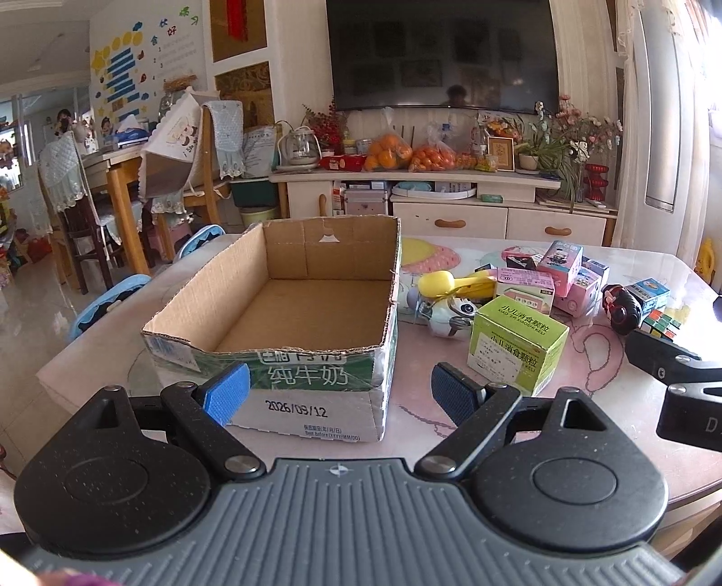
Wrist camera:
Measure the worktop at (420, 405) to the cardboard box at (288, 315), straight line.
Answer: 20.8 cm
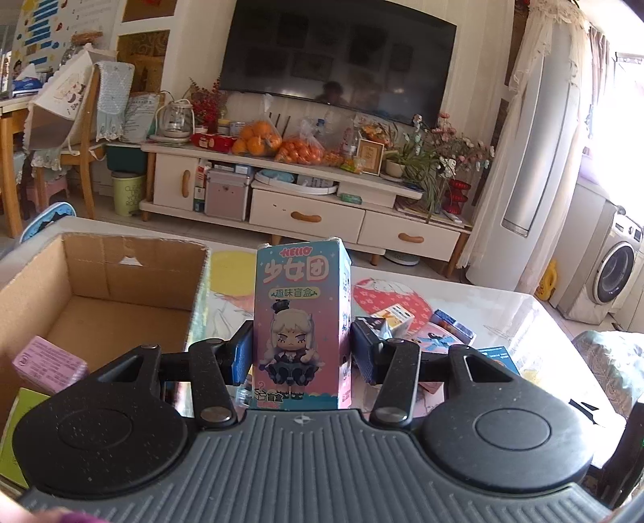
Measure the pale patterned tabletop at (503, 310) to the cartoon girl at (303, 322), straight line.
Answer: 55.0 cm
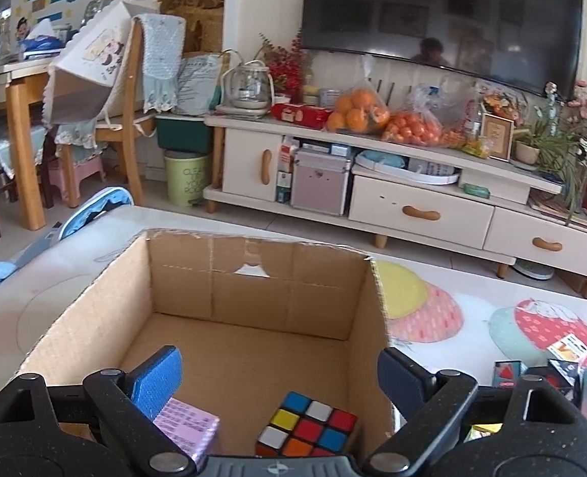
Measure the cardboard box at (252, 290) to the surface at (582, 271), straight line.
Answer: 142.1 cm
